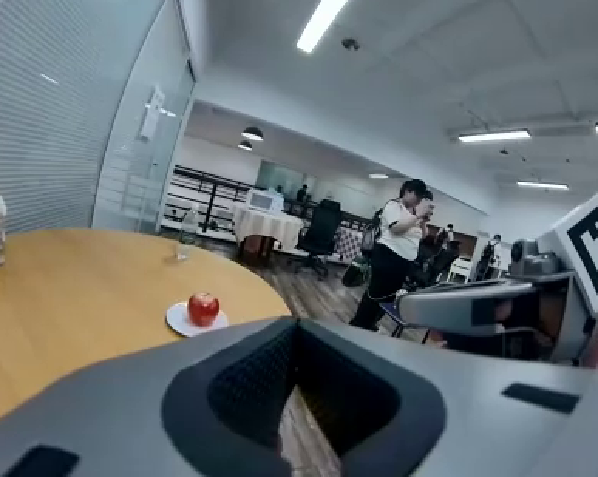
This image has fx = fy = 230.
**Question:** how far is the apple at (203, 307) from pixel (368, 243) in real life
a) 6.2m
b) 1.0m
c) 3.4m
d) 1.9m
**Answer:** d

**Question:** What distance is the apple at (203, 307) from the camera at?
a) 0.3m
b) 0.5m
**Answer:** b

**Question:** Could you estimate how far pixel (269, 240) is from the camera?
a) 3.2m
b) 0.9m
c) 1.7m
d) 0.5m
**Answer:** a

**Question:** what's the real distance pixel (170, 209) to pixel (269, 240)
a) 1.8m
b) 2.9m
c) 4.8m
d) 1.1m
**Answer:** a

